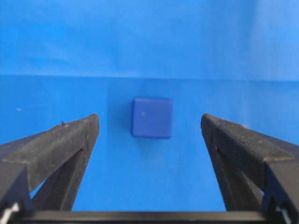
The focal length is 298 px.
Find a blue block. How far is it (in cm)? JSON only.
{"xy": [152, 118], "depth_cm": 29.0}
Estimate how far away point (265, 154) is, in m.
0.098
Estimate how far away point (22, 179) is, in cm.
9.0
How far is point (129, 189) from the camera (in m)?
0.330
